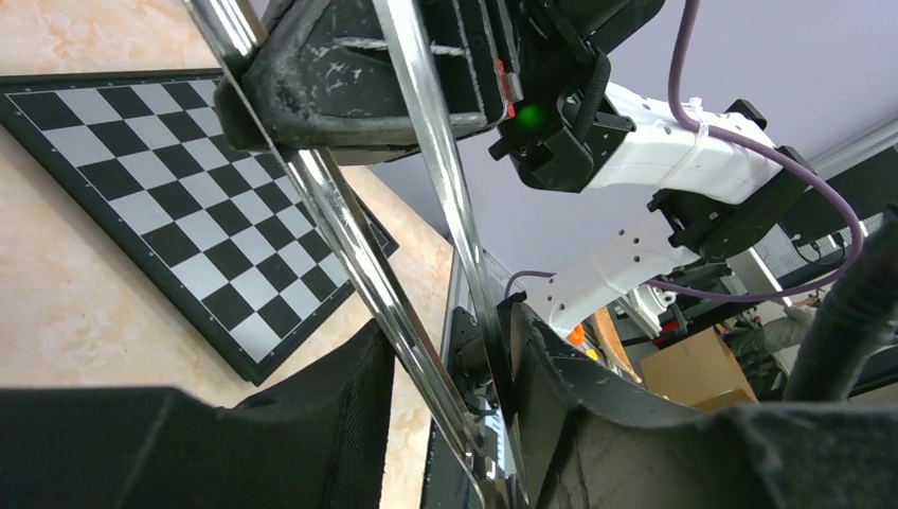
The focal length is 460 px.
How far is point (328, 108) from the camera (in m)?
0.11
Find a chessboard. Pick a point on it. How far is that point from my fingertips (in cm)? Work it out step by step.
Where the fingertips would meet: pixel (456, 314), depth: about 14.9 cm
Chessboard: pixel (195, 204), depth: about 43.2 cm
Ahead = object depth - fingertip depth = 43.2 - 14.9 = 28.3 cm
Right of the fingertips: about -24.8 cm
Down from the fingertips: about -6.7 cm
Distance = sqrt(ahead^2 + right^2 + down^2) = sqrt(28.3^2 + (-24.8)^2 + (-6.7)^2) = 38.2 cm
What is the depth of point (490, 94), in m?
0.15
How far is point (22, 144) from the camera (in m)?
0.35
